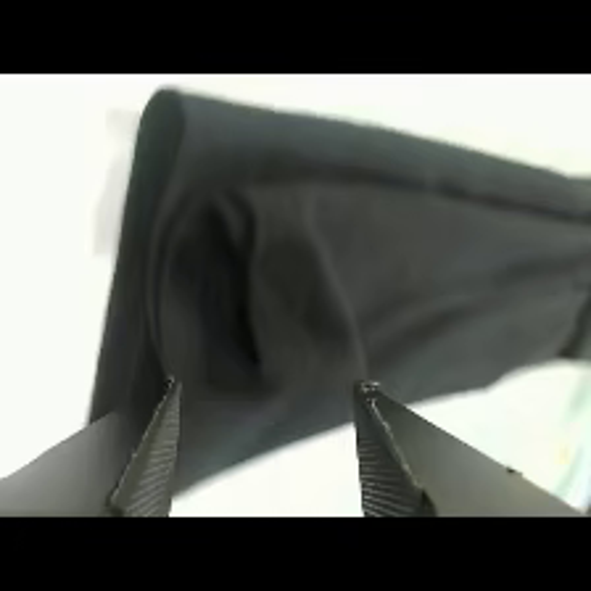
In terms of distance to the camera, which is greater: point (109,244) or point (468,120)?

point (468,120)

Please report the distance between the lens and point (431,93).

about 28 centimeters

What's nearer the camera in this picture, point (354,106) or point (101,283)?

point (101,283)

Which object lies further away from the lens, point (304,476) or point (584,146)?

point (584,146)

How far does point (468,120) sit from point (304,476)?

about 20 centimeters

